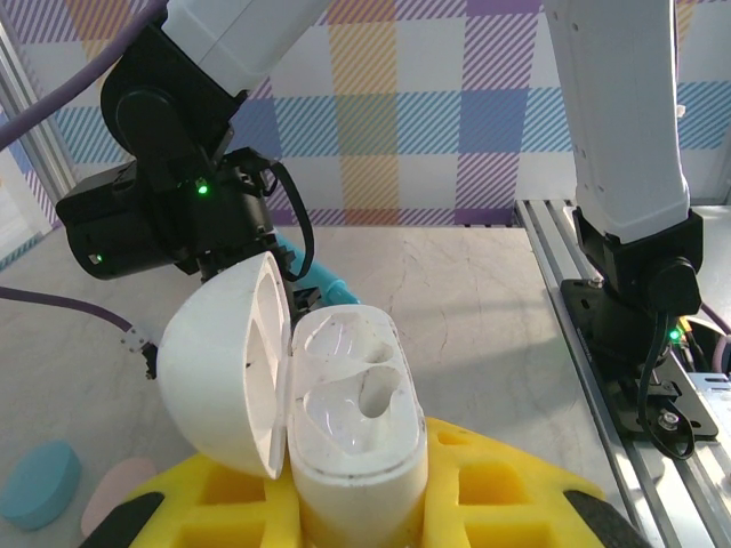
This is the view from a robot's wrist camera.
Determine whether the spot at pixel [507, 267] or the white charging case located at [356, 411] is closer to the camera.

Closer: the white charging case located at [356, 411]

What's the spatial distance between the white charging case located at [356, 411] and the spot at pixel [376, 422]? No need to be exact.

It's about 4 mm.

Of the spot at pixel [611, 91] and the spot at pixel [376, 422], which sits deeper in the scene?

The spot at pixel [611, 91] is the more distant one.

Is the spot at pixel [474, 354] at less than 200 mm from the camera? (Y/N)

N

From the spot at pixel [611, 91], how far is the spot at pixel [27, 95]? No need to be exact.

765 mm or so.

